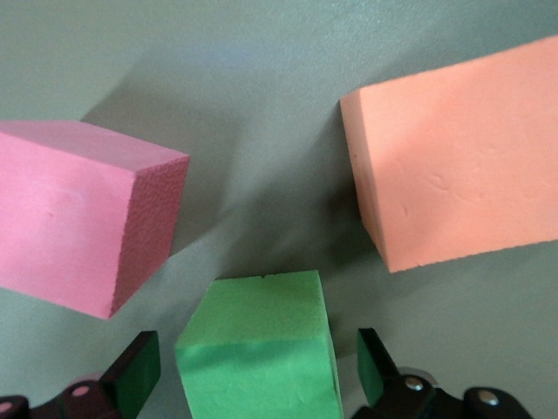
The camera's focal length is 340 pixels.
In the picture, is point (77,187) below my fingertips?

no

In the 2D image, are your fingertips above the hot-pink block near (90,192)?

no

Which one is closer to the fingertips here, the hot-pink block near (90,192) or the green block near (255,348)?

the green block

